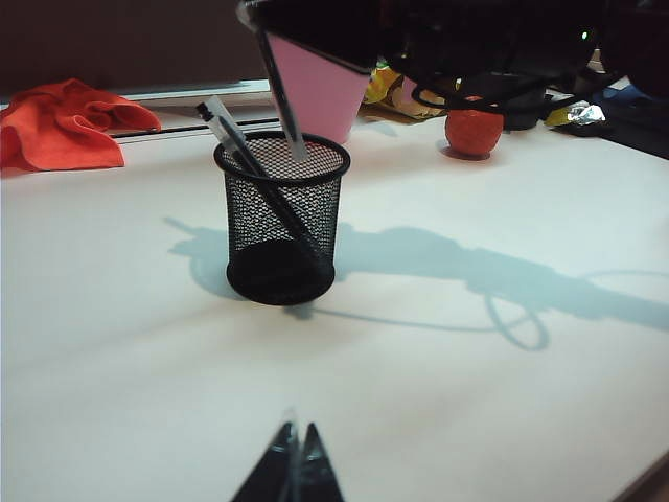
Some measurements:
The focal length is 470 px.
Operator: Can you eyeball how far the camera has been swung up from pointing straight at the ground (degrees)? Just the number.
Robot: 57
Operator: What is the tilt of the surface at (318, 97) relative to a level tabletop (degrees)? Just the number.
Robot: 80
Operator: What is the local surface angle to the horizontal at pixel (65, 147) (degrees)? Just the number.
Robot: 6
